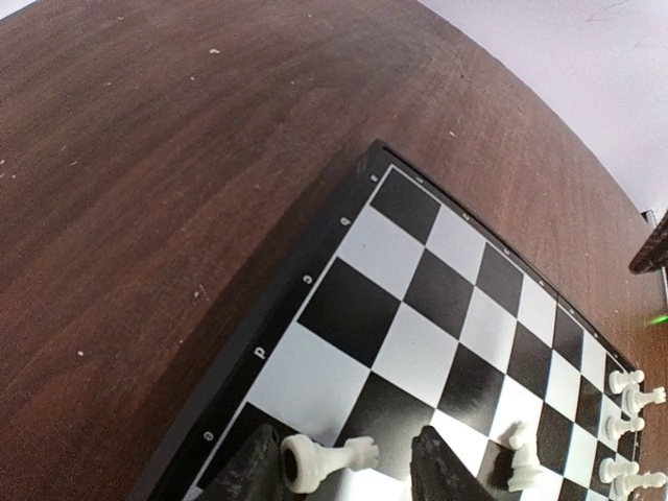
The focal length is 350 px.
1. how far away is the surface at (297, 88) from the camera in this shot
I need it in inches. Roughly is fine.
Approx. 8 in
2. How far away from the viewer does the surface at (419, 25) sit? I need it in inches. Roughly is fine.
Approx. 13 in
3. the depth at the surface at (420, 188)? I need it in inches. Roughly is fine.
Approx. 7 in
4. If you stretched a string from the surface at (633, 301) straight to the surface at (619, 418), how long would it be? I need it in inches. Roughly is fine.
Approx. 6 in
